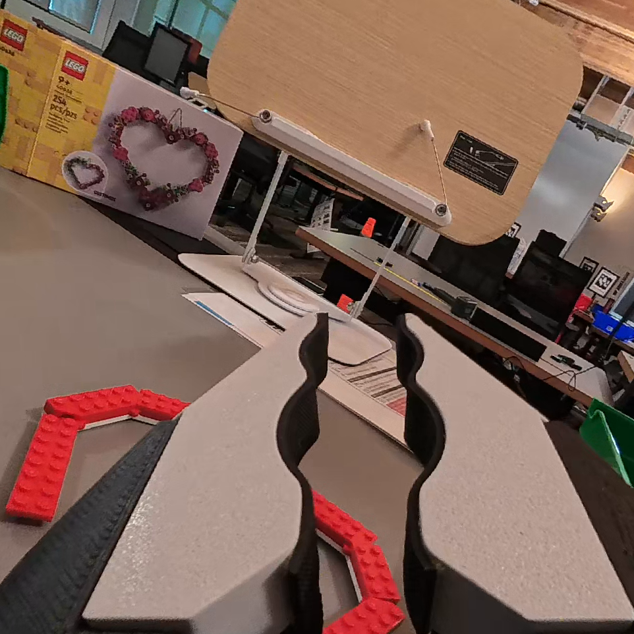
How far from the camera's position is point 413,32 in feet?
1.815

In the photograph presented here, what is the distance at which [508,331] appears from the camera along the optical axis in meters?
1.664

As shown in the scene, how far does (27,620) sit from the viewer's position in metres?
0.064

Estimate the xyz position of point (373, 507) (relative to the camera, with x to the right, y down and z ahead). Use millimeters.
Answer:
(37, 118, 311)

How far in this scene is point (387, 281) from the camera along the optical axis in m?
1.759

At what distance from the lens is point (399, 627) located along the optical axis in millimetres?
230

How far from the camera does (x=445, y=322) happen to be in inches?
66.50

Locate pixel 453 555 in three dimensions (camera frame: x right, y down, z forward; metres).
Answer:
(0.019, 0.032, 0.067)

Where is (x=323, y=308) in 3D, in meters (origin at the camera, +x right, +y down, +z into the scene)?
(0.014, -0.006, 0.624)

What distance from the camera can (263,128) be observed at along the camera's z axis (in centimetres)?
53.8

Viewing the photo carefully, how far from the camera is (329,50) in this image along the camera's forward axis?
1.817 feet

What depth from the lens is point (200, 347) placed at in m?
0.414
